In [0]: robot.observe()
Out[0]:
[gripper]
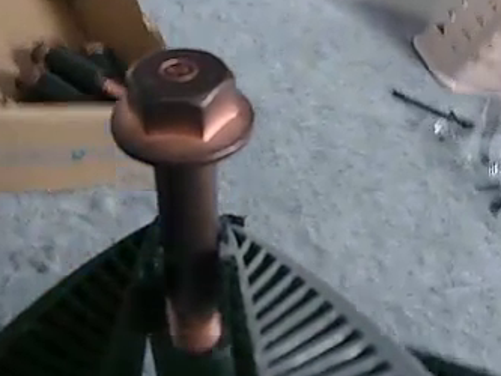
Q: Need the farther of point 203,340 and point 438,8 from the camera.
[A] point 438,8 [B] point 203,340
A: A
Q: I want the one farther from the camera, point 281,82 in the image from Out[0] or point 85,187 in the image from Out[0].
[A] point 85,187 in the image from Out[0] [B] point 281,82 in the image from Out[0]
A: B
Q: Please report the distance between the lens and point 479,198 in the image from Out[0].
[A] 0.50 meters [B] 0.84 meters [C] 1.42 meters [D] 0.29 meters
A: A
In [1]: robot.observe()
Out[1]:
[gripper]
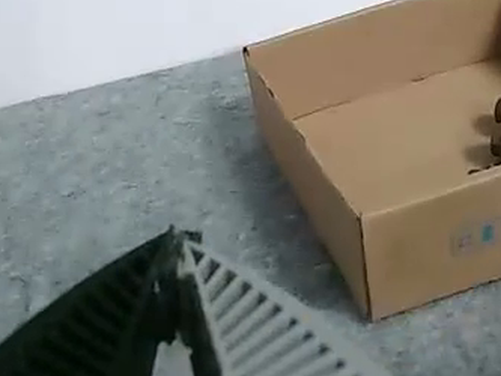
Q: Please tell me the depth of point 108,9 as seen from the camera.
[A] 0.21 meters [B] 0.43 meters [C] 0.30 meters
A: B
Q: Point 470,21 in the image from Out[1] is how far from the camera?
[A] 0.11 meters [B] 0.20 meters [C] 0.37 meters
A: C
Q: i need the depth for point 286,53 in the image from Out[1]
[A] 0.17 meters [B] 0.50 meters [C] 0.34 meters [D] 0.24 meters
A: C
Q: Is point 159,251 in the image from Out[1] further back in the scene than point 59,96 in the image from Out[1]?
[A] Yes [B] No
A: B
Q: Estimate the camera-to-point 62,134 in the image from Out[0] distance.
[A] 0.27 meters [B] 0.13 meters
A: A
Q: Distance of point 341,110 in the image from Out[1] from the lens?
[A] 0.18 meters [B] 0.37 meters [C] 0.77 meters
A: B
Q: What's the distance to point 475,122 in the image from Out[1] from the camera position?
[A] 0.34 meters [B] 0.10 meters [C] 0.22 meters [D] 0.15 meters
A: A
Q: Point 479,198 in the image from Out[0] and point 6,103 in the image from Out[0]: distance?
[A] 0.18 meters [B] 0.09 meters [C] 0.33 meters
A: C
